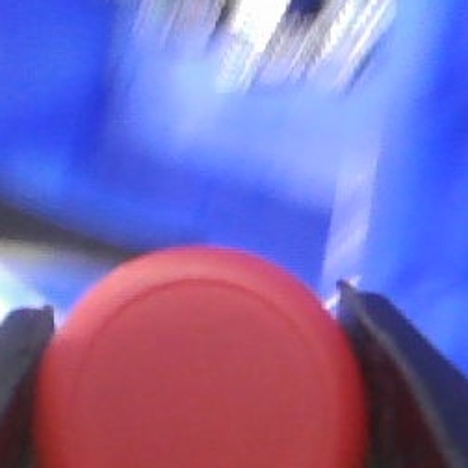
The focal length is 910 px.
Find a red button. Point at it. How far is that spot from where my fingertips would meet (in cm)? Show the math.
Where the fingertips would meet: pixel (203, 370), depth ≈ 11.7 cm
Red button: pixel (199, 424), depth ≈ 9.9 cm
Forward = object depth - fingertip depth = 9.9 - 11.7 = -1.8 cm
Right of the fingertips ≈ -0.1 cm
Down from the fingertips ≈ 0.1 cm
Straight-line distance = √(forward² + right² + down²) = √((-1.8)² + (-0.1)² + 0.1²) = 1.8 cm
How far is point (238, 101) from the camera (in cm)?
51.9
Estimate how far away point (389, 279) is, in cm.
21.8
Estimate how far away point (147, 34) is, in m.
0.589
